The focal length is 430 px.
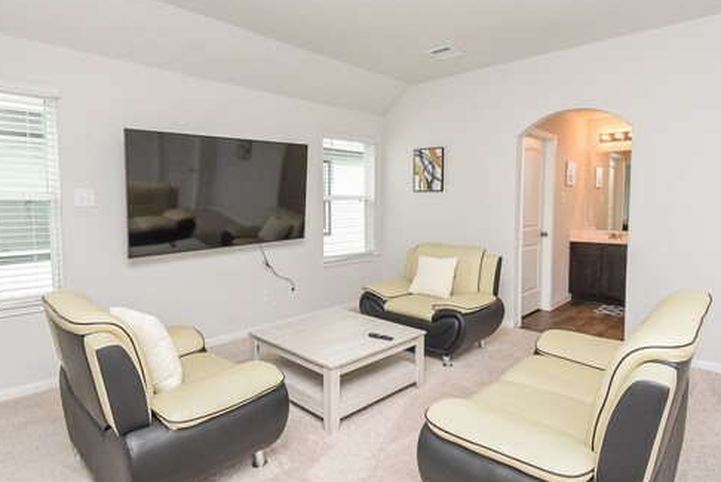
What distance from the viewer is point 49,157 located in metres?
2.91

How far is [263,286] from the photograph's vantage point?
170 inches

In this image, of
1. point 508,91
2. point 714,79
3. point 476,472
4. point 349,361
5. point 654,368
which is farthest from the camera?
point 508,91

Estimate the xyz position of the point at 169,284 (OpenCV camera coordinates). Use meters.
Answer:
(-1.62, 0.36, 3.61)

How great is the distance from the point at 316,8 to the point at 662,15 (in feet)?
8.50

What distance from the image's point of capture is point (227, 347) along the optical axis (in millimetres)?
3847

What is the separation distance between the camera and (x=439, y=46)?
3.85m

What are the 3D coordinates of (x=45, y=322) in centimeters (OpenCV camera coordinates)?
(-222, 57, 298)

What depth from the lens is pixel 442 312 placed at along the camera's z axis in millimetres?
3480

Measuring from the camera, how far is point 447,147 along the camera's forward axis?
488cm

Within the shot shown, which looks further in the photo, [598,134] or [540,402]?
[598,134]

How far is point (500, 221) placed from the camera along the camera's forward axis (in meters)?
4.54

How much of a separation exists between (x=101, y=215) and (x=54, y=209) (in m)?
0.30

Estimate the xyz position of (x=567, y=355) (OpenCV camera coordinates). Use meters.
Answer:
(1.15, 0.63, 2.46)

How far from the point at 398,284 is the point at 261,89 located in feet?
7.61

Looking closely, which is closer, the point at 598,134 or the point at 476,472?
the point at 476,472

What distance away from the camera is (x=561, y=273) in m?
5.61

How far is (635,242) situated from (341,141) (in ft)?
10.2

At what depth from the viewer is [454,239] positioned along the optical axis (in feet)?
16.1

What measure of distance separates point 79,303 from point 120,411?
1.80ft

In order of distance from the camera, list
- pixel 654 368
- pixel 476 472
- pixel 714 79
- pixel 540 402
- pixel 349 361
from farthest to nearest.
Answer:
1. pixel 714 79
2. pixel 349 361
3. pixel 540 402
4. pixel 476 472
5. pixel 654 368

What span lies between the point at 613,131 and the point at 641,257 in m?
3.02

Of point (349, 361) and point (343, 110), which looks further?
point (343, 110)
